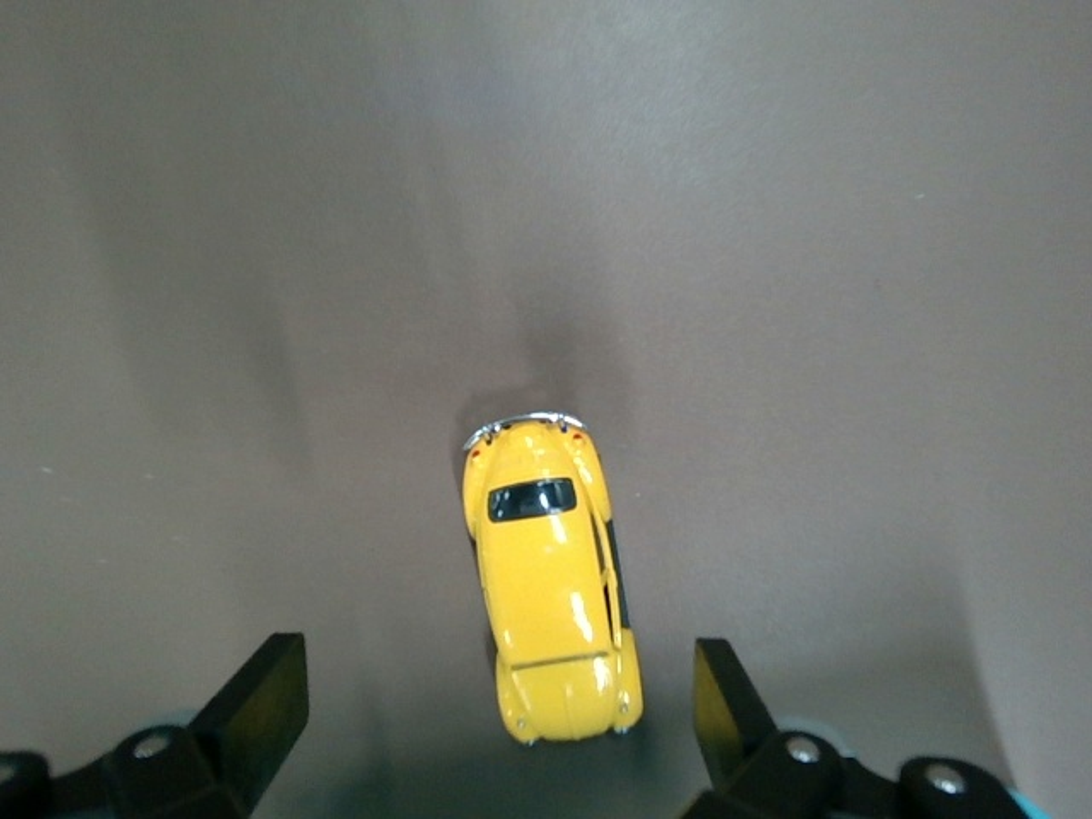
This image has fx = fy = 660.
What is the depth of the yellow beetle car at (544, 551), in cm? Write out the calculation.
True span ≈ 10.5 cm
Edges: (520, 415), (578, 737)
Span in the image = √((578 − 520)² + (737 − 415)²) = 327 px
Depth = focal length × true span / span in the image = 660 × 10.5 / 327 = 21.2 cm
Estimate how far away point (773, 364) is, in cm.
21.9
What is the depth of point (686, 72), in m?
0.21
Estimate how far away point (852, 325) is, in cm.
21.7
